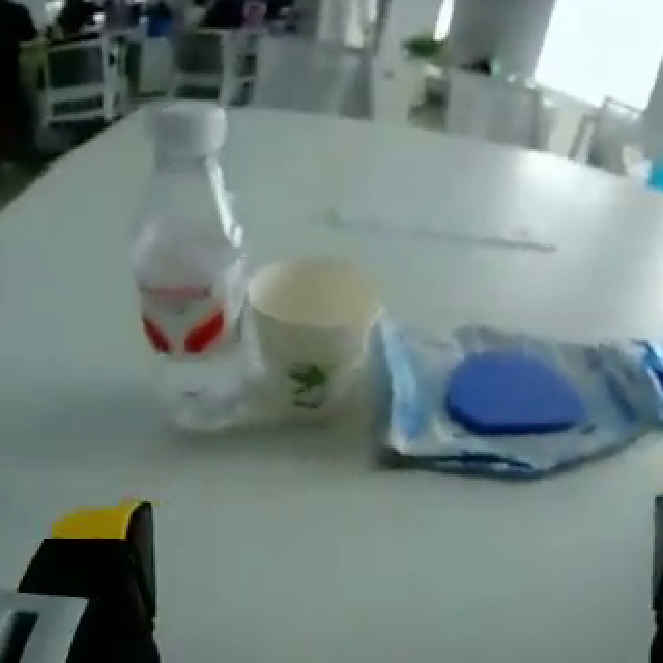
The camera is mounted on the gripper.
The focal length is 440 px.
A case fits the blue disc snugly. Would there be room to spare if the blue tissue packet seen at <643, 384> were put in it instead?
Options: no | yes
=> no
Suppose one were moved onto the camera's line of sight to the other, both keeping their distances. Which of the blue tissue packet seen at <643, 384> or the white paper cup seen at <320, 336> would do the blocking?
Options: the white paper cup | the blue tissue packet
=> the white paper cup
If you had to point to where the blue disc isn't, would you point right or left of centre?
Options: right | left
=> left
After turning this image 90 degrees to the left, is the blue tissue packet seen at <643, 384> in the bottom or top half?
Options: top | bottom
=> top
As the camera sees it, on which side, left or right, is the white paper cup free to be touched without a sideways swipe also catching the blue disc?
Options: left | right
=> left
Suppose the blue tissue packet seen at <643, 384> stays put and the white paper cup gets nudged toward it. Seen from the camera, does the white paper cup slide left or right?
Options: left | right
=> right
